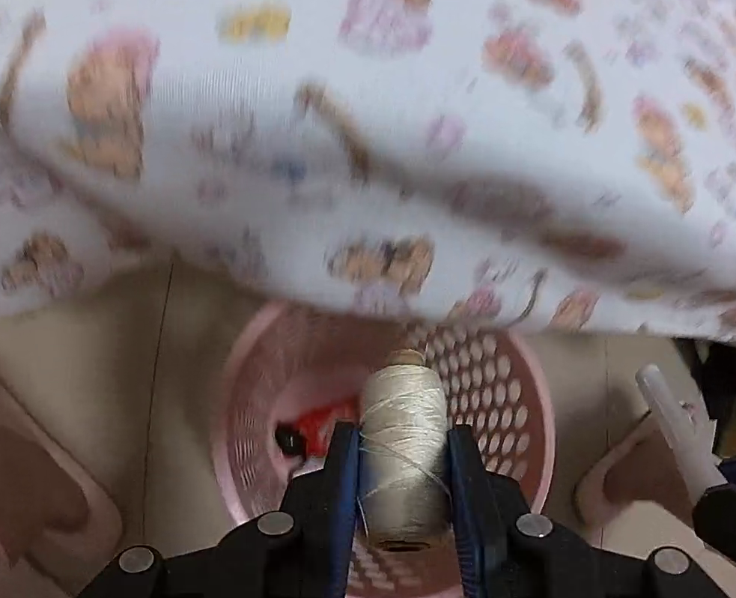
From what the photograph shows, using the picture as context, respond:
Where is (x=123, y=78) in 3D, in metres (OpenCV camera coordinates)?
(-0.057, -0.051, 0.087)

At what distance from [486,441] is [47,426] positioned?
461 mm

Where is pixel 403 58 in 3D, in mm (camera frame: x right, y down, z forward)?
(8, -61, 105)

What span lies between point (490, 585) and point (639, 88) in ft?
0.534

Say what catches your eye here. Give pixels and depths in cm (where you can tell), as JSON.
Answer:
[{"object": "bear-print cloth", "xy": [400, 80], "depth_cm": 10.3}, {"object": "pink perforated basket", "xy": [519, 417], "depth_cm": 33.8}, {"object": "red wrapper", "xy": [319, 421], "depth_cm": 47.7}, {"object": "cream thread spool", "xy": [404, 444]}]

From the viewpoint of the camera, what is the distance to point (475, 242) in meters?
0.157

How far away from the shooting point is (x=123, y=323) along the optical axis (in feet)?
1.513

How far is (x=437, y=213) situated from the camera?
13.7cm

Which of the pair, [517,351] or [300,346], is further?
[300,346]

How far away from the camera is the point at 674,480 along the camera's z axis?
0.423 meters

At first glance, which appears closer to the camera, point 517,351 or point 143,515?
point 517,351

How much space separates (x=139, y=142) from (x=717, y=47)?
11.60 inches

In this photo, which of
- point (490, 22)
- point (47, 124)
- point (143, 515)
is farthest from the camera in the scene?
point (143, 515)

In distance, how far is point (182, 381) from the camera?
463 mm

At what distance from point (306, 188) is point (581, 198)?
3.00 inches

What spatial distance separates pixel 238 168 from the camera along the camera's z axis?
0.110 m

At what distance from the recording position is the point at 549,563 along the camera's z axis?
6.3 cm

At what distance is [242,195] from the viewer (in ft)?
0.396
